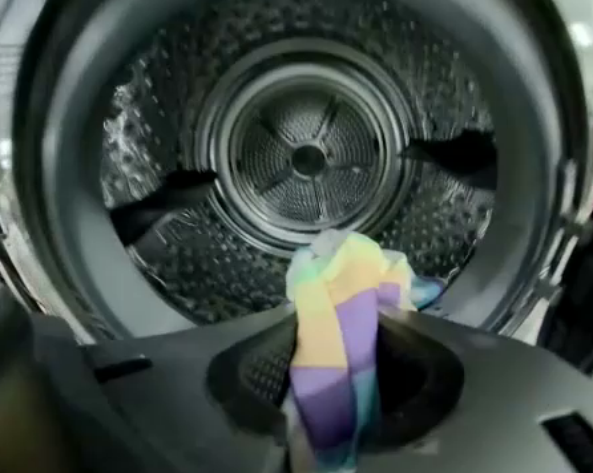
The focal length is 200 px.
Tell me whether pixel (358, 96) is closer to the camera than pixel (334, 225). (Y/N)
Y

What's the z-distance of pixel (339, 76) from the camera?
~394 mm

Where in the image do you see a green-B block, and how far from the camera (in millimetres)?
not in this picture

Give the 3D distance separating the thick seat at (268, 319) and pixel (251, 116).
thick seat not found

